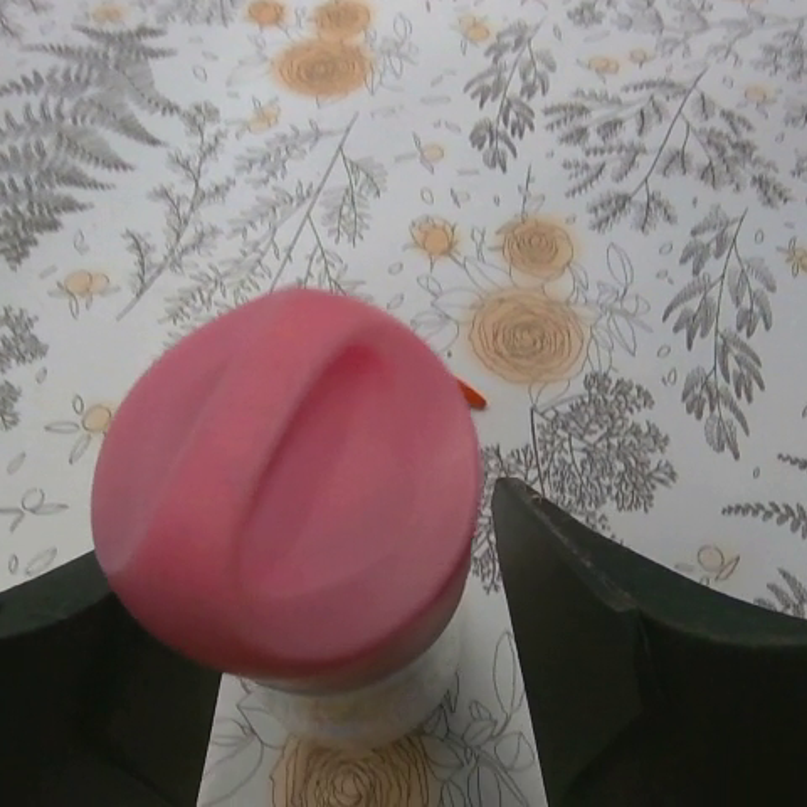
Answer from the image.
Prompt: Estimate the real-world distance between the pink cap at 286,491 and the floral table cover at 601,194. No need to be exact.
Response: 9 inches

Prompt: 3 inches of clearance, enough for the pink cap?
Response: yes

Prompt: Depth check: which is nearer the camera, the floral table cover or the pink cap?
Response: the pink cap

